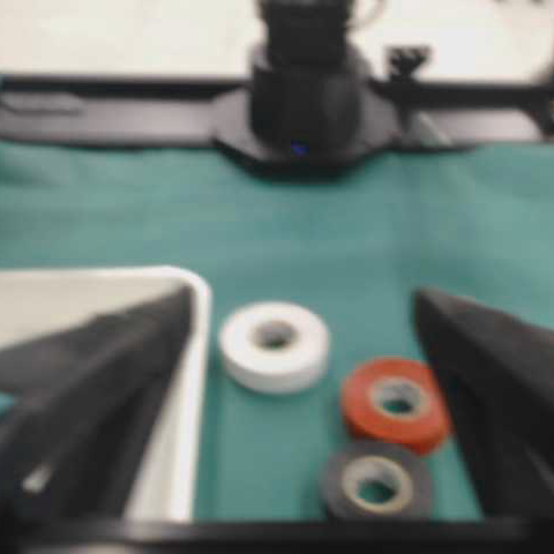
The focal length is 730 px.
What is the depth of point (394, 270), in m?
0.634
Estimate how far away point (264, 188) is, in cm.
74.2
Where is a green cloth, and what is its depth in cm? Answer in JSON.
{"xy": [523, 230], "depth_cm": 68.8}
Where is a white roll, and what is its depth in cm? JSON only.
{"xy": [275, 343], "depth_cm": 55.8}
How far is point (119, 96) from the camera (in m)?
0.918
